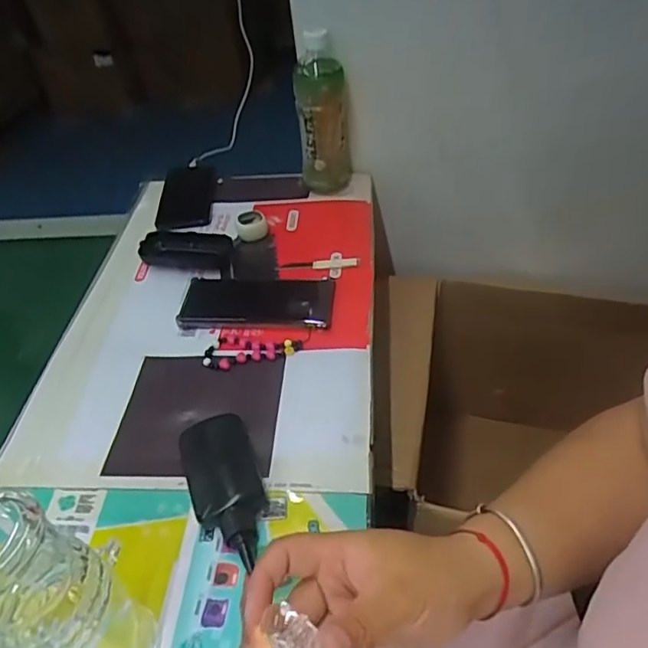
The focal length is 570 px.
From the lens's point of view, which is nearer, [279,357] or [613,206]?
[279,357]

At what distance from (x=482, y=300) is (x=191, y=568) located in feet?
1.88

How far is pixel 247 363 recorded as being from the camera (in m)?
0.57

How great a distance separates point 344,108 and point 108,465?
0.49 metres

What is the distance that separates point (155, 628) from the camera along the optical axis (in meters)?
0.40

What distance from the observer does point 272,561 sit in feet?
1.03

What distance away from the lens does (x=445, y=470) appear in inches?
41.25

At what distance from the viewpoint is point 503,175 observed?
730 mm

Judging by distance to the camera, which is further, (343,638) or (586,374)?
(586,374)

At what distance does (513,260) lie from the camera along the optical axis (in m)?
0.94

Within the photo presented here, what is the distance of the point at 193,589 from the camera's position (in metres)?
0.42

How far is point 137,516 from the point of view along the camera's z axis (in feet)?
1.52

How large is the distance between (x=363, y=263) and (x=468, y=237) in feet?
0.86

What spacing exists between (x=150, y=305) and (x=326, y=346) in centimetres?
21.2

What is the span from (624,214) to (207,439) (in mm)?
724

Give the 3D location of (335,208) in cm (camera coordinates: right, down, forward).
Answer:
(1.5, -15.7, 77.7)

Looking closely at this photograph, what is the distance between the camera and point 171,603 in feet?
1.35

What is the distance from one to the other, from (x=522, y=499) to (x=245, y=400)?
0.833 feet

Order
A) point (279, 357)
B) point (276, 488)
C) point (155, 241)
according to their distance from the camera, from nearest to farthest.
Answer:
point (276, 488), point (279, 357), point (155, 241)

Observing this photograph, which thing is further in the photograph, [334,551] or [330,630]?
[334,551]

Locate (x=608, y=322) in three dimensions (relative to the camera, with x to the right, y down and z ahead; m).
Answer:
(0.403, -0.003, 0.811)

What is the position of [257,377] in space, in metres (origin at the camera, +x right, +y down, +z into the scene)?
(-0.064, 0.051, 0.551)

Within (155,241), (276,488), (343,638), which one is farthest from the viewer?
(155,241)
